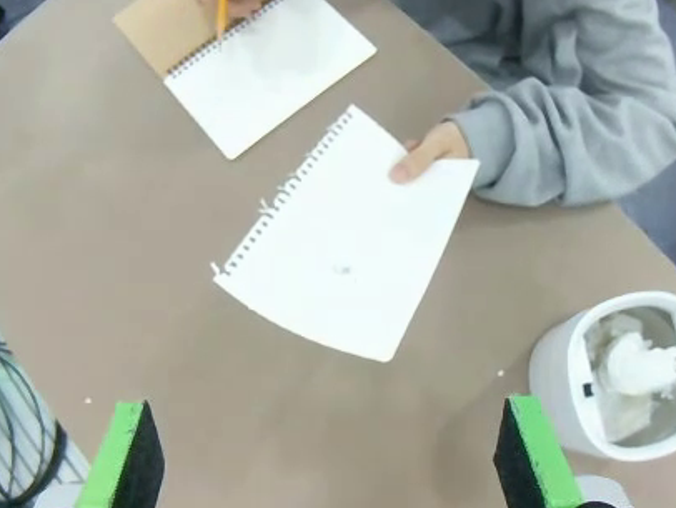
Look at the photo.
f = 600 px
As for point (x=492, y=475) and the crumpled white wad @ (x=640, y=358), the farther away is point (x=492, y=475).
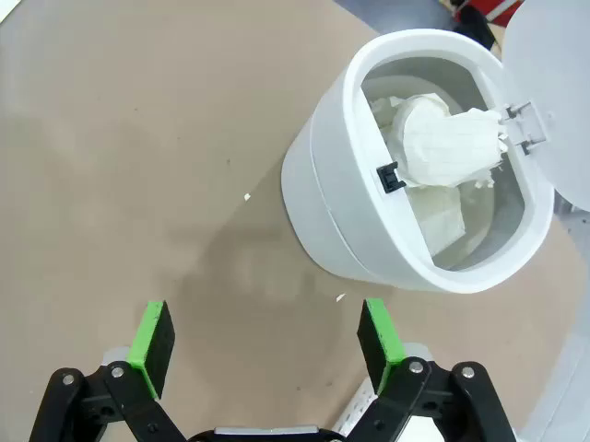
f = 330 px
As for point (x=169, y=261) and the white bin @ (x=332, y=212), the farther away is point (x=169, y=261).
